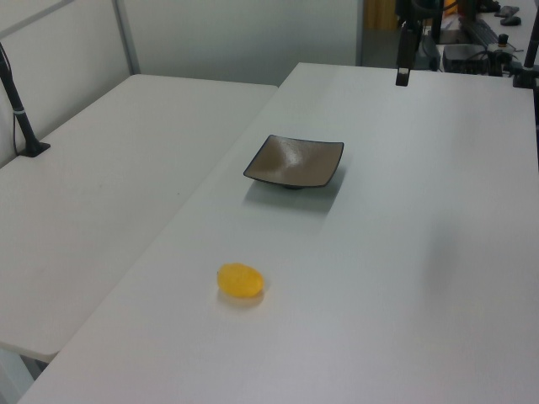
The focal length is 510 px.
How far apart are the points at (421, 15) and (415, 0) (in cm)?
2.8
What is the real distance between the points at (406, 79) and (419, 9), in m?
0.120
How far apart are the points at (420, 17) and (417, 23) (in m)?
0.013
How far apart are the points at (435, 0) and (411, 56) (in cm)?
10.0
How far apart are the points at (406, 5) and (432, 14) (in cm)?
4.8
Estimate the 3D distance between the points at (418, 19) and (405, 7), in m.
0.031
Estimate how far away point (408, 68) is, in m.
0.913
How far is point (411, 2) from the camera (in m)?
0.867
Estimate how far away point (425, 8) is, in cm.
86.7
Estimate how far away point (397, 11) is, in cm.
89.4
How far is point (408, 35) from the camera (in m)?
0.867
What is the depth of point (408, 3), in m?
0.869
